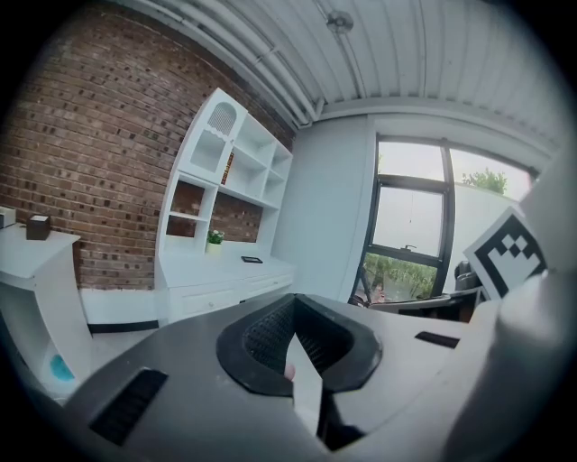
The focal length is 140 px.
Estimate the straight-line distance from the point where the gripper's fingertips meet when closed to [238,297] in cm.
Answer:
73.0

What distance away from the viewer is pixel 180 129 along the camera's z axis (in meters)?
0.719

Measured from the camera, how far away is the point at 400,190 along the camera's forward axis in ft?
4.228

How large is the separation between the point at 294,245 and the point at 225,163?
1086 millimetres

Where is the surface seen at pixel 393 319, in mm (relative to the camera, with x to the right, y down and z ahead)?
(59, 52, 59)

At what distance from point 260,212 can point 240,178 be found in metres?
0.489

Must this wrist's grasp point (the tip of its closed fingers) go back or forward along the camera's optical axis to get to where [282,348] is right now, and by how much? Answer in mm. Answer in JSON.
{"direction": "back", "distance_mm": 25}

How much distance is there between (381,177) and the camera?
1347 mm

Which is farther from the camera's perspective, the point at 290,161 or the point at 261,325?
the point at 290,161

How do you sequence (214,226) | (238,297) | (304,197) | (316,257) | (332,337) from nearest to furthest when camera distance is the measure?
(332,337) → (238,297) → (214,226) → (316,257) → (304,197)

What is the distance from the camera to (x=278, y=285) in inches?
39.58

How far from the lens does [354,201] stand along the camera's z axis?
1279mm

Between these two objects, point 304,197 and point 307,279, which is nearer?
point 307,279

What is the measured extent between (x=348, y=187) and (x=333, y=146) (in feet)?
1.939

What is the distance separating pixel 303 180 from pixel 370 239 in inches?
41.44

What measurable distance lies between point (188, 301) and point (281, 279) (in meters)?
0.683

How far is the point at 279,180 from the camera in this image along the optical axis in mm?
1439

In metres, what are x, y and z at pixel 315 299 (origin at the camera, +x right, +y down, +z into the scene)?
(0.019, 0.052, 0.096)

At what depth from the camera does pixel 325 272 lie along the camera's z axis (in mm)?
1346

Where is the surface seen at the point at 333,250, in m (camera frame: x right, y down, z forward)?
(0.430, 0.199, 1.334)

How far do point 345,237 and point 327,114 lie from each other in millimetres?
1616

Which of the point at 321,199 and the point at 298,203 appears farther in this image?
the point at 298,203

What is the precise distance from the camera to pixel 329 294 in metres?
1.292

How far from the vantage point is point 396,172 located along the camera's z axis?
130.0cm

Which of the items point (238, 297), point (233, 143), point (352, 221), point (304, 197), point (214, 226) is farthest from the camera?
point (304, 197)

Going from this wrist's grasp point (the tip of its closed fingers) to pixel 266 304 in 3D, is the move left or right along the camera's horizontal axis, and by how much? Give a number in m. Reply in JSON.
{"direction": "left", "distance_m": 0.025}

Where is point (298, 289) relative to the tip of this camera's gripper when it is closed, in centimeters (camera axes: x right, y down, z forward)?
(8.5, 61.0, 135.8)
